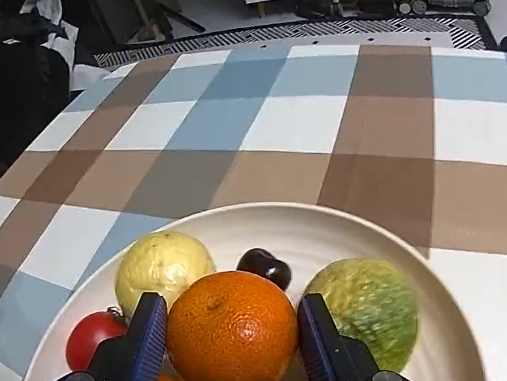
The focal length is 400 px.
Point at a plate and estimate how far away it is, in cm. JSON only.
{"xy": [440, 279], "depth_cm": 14.6}
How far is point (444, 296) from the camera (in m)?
0.143
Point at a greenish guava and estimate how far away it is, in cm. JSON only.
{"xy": [366, 313], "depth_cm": 13.1}
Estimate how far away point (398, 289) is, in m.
0.137
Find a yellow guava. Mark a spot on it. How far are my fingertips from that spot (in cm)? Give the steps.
Where the fingertips would meet: at (234, 319), depth ≈ 12.9 cm
Yellow guava: at (163, 267), depth ≈ 17.0 cm
Ahead = object depth - fingertip depth = 17.0 - 12.9 = 4.1 cm
Right of the fingertips ≈ -3.1 cm
Down from the fingertips ≈ -1.1 cm
Distance = √(ahead² + right² + down²) = √(4.1² + (-3.1)² + (-1.1)²) = 5.3 cm
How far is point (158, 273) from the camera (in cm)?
16.9
